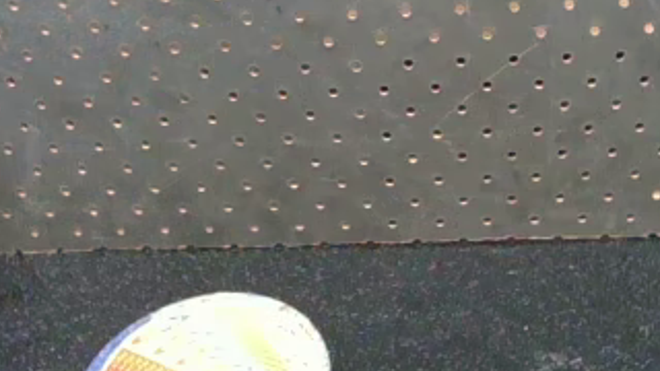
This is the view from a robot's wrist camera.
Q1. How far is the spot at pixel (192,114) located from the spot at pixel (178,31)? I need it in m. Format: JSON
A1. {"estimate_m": 0.044}

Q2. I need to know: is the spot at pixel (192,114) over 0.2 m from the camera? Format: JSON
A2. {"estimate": true}

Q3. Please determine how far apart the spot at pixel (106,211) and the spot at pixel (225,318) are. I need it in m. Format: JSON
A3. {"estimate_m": 0.149}

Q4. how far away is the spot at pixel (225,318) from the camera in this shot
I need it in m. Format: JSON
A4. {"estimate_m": 0.278}

